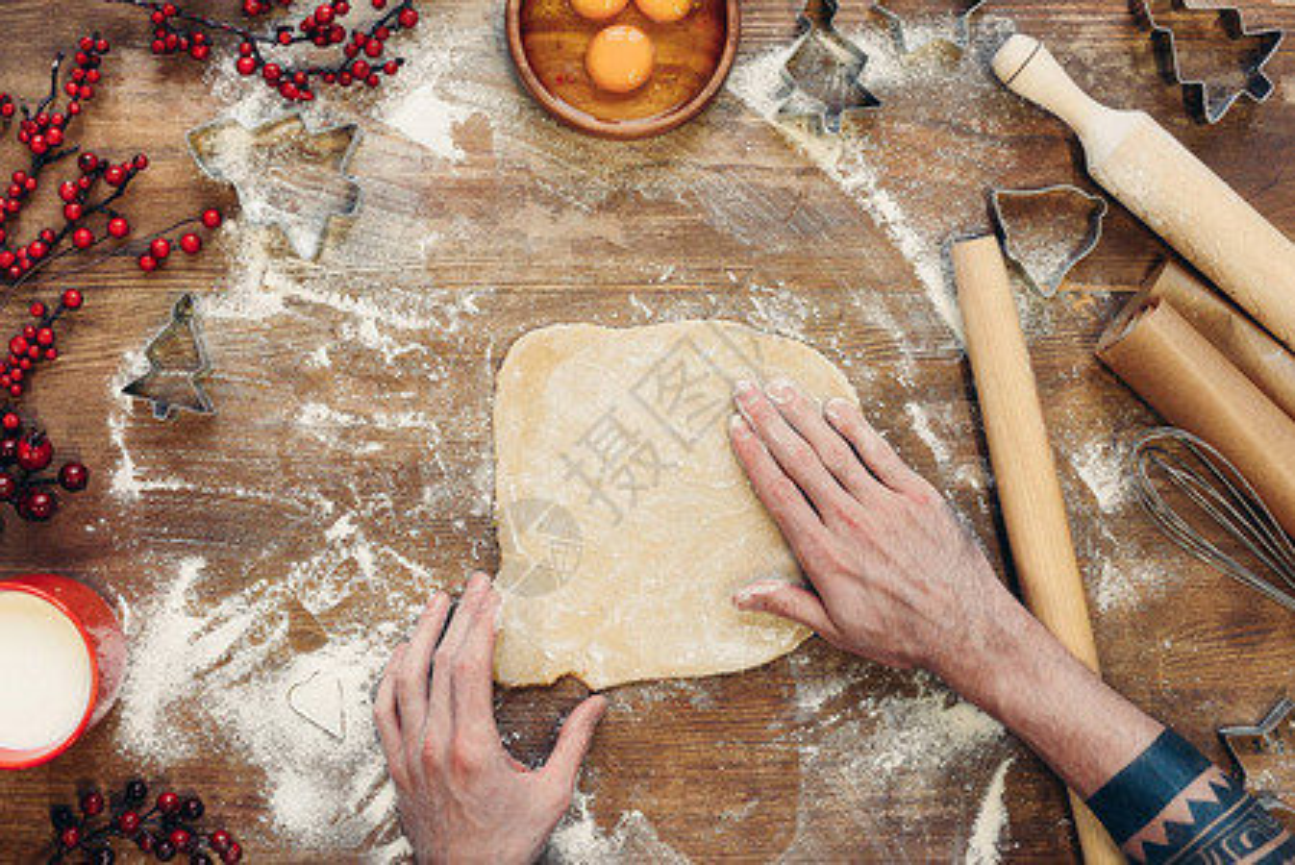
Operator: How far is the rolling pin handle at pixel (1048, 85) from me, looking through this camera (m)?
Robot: Measured from the camera, the rolling pin handle at pixel (1048, 85) is 0.702 metres away.
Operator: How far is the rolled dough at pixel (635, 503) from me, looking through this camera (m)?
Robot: Measured from the camera, the rolled dough at pixel (635, 503) is 0.702 metres away.
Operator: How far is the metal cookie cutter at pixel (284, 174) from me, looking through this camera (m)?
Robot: Measured from the camera, the metal cookie cutter at pixel (284, 174) is 0.718 metres away.
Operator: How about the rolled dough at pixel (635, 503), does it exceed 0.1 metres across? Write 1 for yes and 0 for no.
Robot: 1
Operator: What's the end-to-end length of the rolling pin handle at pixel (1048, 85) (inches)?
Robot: The longest visible dimension of the rolling pin handle at pixel (1048, 85) is 2.7 inches.
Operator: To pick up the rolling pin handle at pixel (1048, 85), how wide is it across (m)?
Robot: The breadth of the rolling pin handle at pixel (1048, 85) is about 0.025 metres.
